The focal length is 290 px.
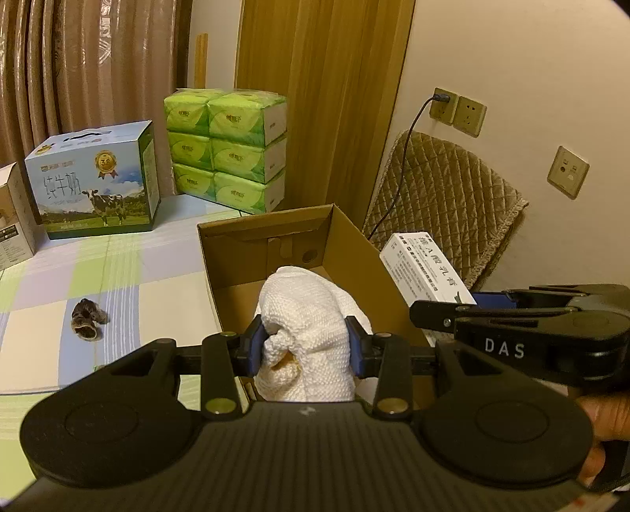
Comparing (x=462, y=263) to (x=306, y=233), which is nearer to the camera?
(x=306, y=233)

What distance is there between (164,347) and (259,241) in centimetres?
34.5

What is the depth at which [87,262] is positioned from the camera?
1.462 feet

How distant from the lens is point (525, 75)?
0.435m

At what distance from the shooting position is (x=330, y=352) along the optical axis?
0.117 metres

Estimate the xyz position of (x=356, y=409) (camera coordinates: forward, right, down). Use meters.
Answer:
(0.060, 0.011, 0.036)

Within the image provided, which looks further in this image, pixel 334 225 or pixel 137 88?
pixel 137 88

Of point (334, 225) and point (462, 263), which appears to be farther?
point (462, 263)

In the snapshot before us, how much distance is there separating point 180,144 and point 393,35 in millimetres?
646

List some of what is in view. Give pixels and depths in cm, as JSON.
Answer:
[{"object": "padded chair", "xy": [445, 205], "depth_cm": 68.4}, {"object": "checked tablecloth", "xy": [118, 276], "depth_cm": 43.9}, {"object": "white knitted cloth", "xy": [307, 315], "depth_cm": 12.2}, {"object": "milk carton box", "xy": [95, 185], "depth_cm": 43.9}, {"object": "open cardboard box", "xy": [276, 232], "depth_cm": 42.8}]

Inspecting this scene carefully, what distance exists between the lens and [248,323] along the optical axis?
0.413 meters

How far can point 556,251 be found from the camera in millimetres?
489

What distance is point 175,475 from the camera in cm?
3.7

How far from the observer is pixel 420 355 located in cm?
9.1

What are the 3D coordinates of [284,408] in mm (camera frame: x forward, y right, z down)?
(60, -5, 36)

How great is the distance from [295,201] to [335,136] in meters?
0.219

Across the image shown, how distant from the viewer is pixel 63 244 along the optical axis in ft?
1.530

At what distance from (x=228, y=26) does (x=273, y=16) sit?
0.124m
